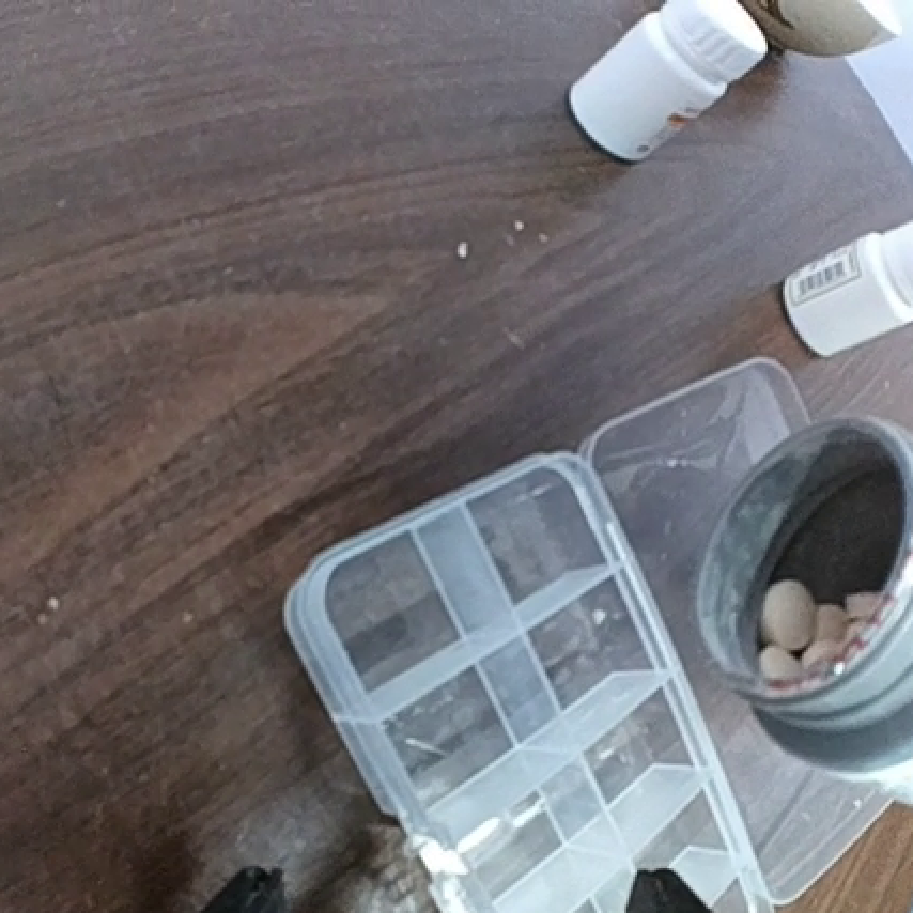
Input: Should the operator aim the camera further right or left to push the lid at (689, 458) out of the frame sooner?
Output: left
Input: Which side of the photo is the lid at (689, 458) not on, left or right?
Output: left
